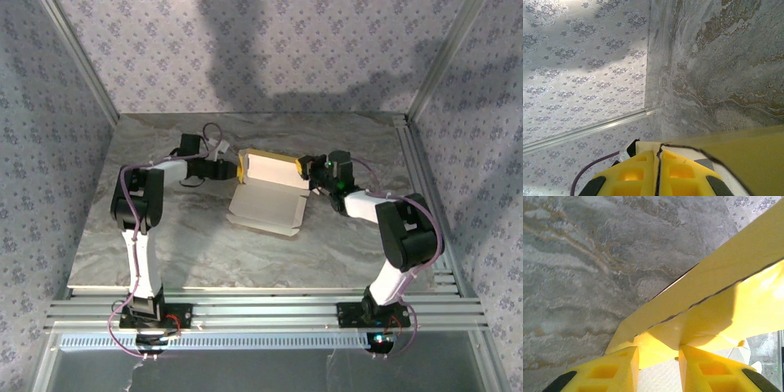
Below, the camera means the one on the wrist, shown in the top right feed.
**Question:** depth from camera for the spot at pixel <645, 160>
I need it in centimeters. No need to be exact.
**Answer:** Close to 8 cm.

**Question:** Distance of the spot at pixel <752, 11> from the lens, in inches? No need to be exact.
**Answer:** Estimated at 6 in.

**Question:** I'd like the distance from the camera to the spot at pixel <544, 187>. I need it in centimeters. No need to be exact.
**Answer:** 69 cm, roughly.

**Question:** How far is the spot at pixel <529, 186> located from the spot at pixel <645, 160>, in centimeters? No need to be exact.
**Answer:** Roughly 88 cm.

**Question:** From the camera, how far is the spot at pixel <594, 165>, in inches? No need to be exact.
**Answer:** Estimated at 29 in.

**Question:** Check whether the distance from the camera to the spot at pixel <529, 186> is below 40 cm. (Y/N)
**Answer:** N

